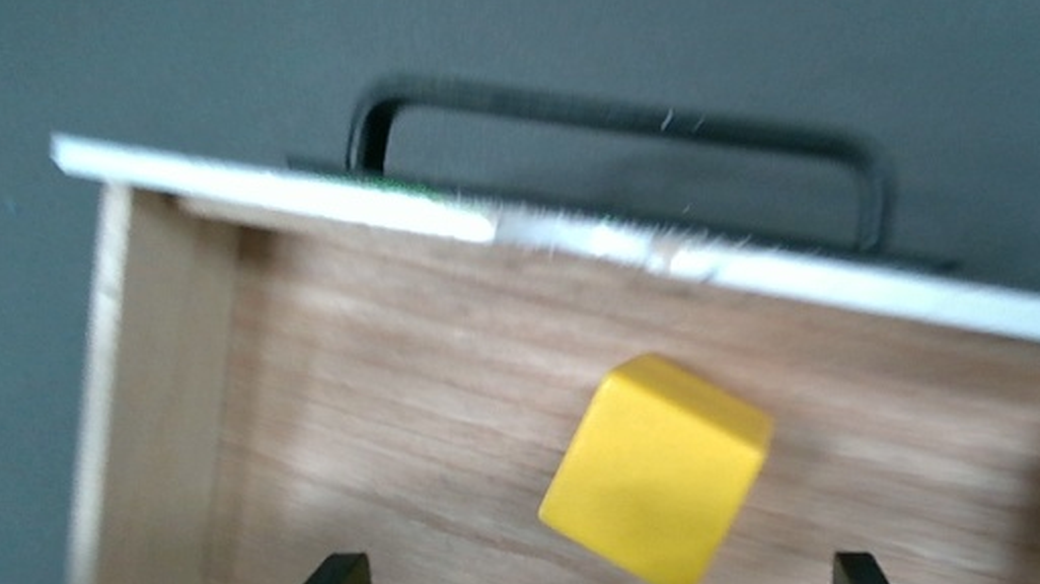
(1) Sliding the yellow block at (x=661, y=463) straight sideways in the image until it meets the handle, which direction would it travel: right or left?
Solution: left
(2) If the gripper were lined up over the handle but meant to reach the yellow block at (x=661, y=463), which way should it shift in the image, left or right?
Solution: right
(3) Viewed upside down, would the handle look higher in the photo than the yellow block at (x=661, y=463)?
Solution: no
